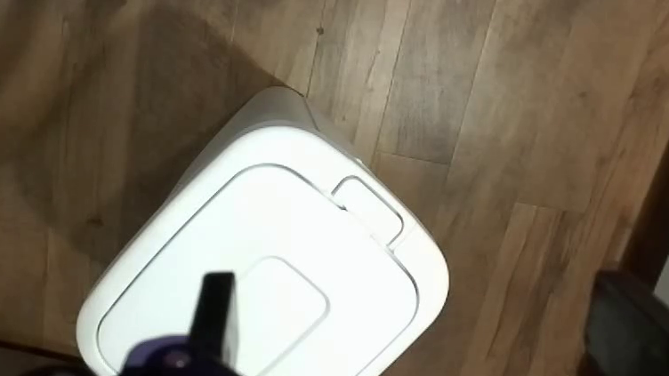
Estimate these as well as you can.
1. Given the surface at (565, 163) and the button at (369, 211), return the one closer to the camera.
The button at (369, 211)
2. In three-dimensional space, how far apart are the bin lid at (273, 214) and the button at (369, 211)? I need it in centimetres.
10.2 centimetres
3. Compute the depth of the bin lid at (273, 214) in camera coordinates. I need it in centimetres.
68.6 centimetres
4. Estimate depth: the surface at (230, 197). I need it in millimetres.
682 millimetres
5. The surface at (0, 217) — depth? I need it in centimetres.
124.4 centimetres
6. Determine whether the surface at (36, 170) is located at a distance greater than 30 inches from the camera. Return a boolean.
True
